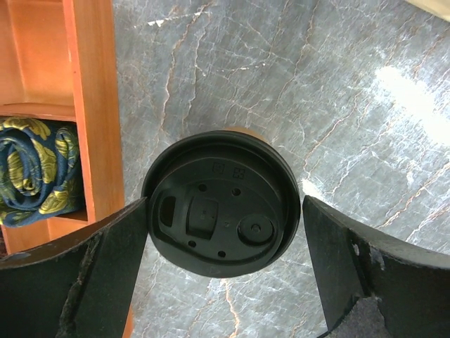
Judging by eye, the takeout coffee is 13.9 centimeters from the camera.
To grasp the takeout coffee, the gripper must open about 7.8 centimeters.
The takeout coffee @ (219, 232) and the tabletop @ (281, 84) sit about 13.3 centimeters from each other.
